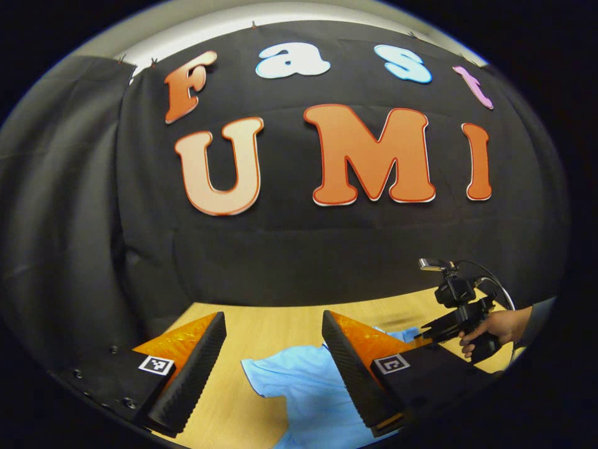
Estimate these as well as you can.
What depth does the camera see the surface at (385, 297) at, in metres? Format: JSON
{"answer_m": 0.633}

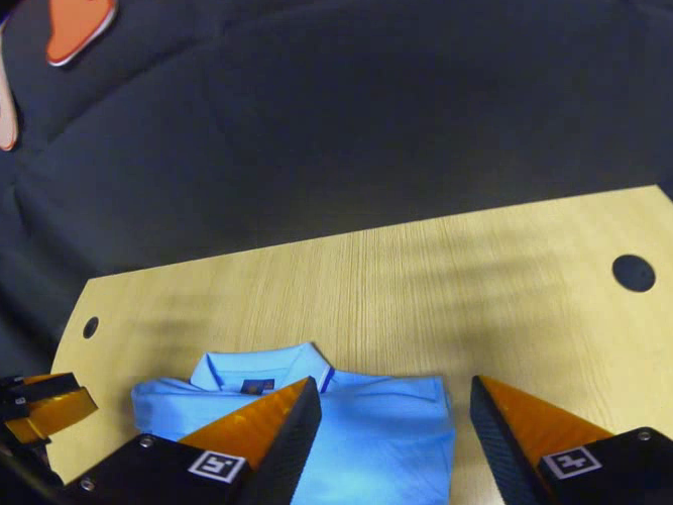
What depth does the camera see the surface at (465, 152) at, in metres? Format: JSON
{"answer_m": 0.274}

